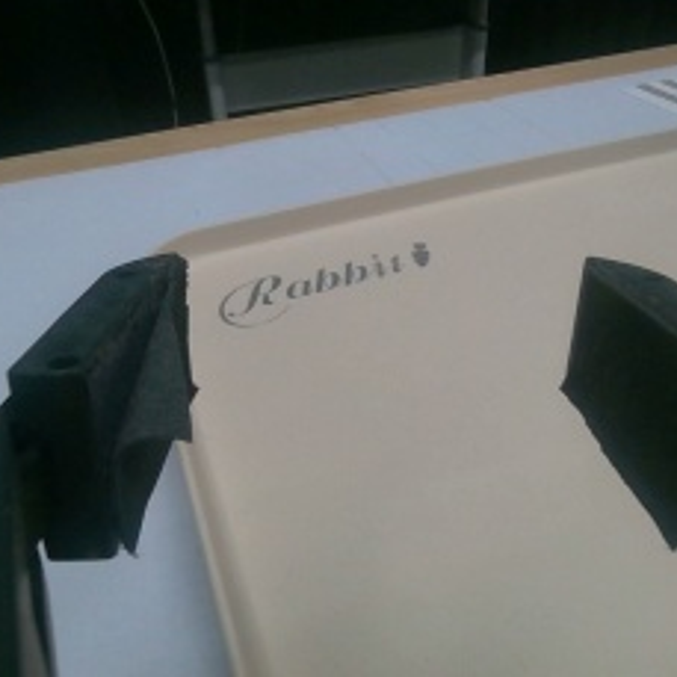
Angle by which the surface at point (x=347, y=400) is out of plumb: 90°
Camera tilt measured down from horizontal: 40°
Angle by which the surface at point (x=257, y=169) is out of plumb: 90°
